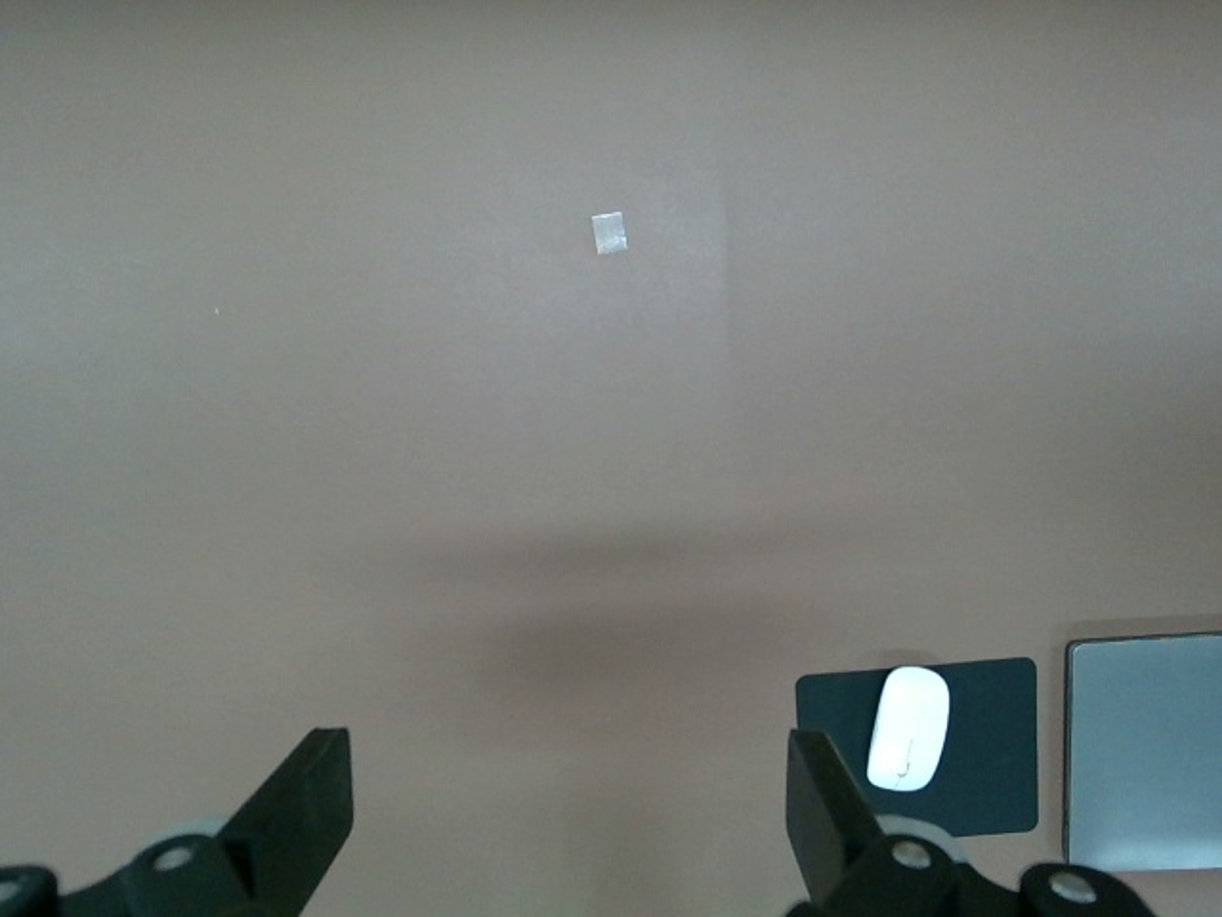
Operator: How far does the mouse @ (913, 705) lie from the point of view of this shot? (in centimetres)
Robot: about 62.1cm
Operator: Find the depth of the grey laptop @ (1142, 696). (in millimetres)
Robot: about 627mm
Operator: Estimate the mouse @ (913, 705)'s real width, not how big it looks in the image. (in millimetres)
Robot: about 60mm
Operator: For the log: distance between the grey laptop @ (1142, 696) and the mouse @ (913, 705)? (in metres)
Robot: about 0.199m
